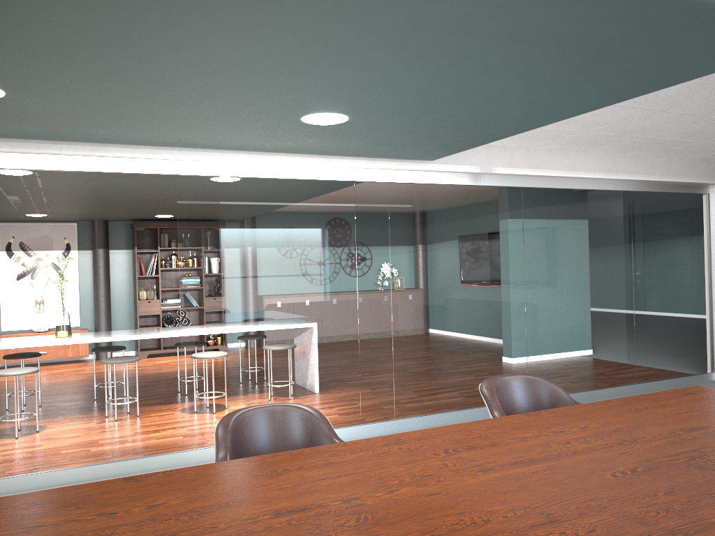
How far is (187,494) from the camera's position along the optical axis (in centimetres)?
152

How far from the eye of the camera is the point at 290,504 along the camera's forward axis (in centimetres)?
144

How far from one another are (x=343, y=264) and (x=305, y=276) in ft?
0.99

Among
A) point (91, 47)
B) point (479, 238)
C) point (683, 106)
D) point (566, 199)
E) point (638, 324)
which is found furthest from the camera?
point (638, 324)

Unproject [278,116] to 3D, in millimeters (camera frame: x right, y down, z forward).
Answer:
(-407, -775, 3177)

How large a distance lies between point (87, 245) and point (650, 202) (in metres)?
7.51

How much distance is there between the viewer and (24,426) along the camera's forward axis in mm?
5146

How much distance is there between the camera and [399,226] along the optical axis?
4.69 m

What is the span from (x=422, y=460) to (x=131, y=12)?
1.56 meters

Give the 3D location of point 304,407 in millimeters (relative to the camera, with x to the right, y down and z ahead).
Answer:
(-193, 504, 2241)

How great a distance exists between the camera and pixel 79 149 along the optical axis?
3.67m

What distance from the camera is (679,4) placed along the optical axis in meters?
1.91

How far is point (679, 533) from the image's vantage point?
1.23 metres

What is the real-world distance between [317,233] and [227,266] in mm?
688

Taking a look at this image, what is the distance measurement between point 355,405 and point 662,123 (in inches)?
117

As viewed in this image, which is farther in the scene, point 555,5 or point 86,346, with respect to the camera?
point 86,346

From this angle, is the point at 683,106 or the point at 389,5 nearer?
the point at 389,5

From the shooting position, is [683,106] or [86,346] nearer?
[683,106]

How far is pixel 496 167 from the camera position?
16.3ft

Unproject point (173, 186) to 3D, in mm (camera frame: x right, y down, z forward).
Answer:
(-1688, -746, 5681)

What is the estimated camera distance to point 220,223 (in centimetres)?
411

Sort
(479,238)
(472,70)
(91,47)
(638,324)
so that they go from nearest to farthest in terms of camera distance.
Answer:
(91,47) → (472,70) → (479,238) → (638,324)

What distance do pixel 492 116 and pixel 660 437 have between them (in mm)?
1954
